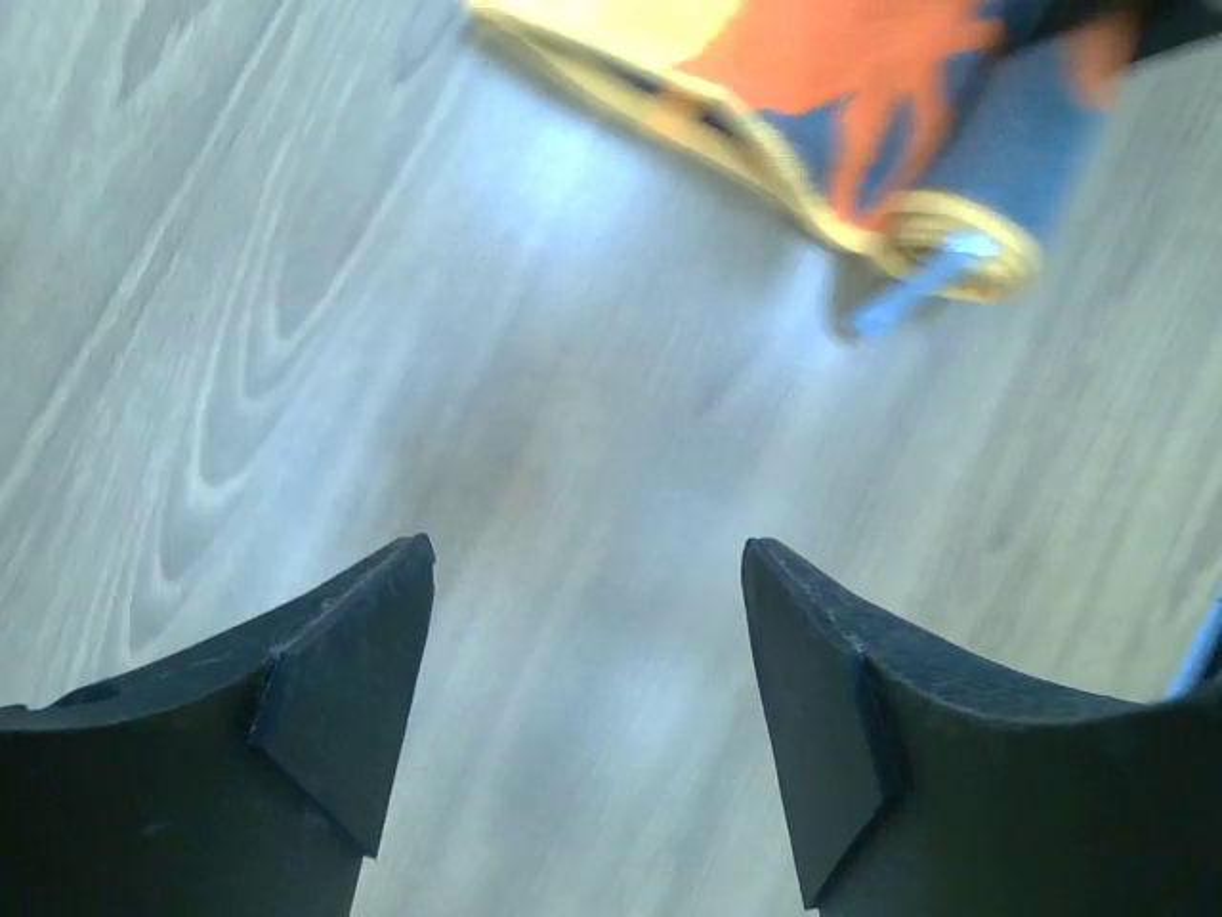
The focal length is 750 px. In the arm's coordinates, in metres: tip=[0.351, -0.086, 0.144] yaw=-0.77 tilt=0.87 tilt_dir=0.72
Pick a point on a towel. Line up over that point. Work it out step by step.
Towel: at (905, 125)
Spot straight below the gripper: (570, 504)
Gap right in the image: about 0.124 m
Gap up in the image: about 0.138 m
Image right, in the arm's axes = (cos(yaw), sin(yaw)) = (cos(-0.77), sin(-0.77)) = (0.718, -0.696)
Image up, in the arm's axes = (-sin(yaw), cos(yaw)) = (0.696, 0.718)
Move = gap right * image right + gap up * image up = 0.124 * (0.718, -0.696) + 0.138 * (0.696, 0.718) = (0.185, 0.013) m
Goal = tip + move = (0.351, -0.086) + (0.185, 0.013) = (0.536, -0.073) m
Length of the move = sqrt(0.185^2 + 0.013^2) = 0.185 m
Already lined up (within 0.02 m)? 0.185 >= 0.02, so no
